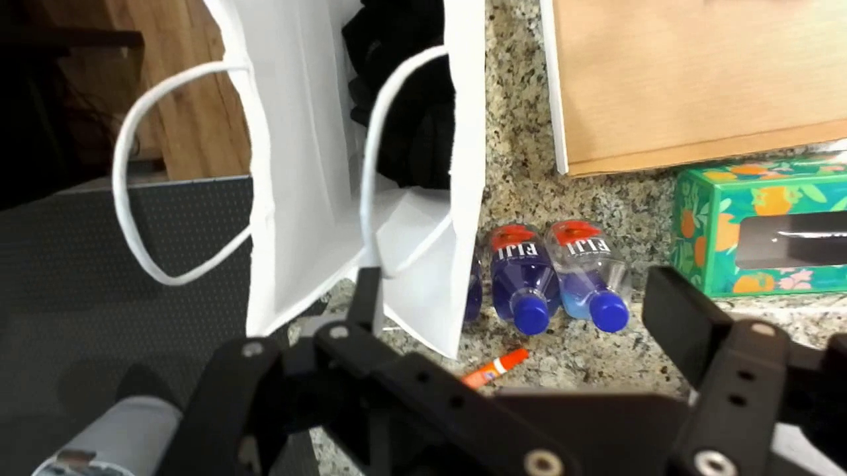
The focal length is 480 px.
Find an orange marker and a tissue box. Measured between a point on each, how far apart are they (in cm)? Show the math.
Orange marker: pixel (504, 362), depth ≈ 50.1 cm
Tissue box: pixel (759, 215), depth ≈ 46.0 cm
Gap across the image ≈ 27.9 cm
Depth gap = 50.1 − 46.0 = 4.1 cm
Distance = √(gap across the image² + depth gap²) = √(27.9² + 4.1²) = 28.2 cm
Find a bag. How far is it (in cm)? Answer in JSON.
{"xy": [286, 67], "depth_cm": 29.6}
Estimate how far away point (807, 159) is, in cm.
49.2
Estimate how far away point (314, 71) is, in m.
0.379
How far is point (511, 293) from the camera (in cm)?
45.5
